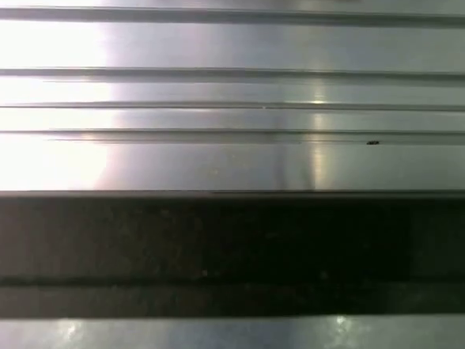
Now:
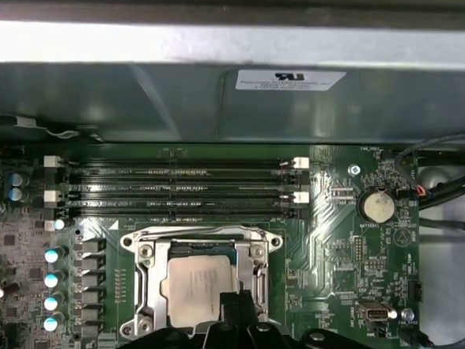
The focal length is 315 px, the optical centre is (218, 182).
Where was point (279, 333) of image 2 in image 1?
on the gripper
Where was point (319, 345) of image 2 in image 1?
on the gripper
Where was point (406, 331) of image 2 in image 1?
out of view
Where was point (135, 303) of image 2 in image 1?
out of view
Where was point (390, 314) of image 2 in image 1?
out of view
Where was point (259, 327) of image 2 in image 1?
out of view
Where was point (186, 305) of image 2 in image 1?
out of view
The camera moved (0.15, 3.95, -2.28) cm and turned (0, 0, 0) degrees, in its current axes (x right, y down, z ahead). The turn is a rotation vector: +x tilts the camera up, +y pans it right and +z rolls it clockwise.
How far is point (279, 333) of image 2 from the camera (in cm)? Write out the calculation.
Match in image 1: it moves with the camera, so can't triangulate
Depth ~ 10.8 cm
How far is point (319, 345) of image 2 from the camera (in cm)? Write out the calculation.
Match in image 1: it moves with the camera, so can't triangulate
Depth ~ 10.3 cm
